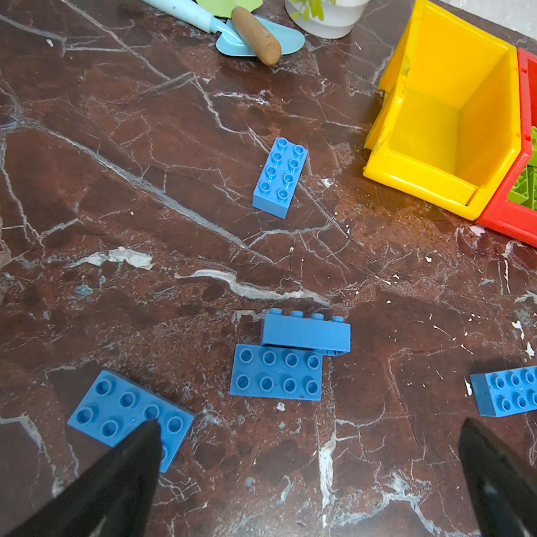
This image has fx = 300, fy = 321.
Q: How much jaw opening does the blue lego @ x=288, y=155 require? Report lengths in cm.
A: approx. 3.0 cm
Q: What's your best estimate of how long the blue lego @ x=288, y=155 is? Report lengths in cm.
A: approx. 6.6 cm
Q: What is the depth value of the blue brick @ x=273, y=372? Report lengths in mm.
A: approx. 212 mm
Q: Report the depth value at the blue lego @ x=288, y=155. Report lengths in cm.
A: approx. 27.5 cm
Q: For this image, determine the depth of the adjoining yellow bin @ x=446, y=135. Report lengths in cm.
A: approx. 35.8 cm
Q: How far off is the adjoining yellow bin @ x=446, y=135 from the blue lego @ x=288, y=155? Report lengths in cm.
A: approx. 20.7 cm
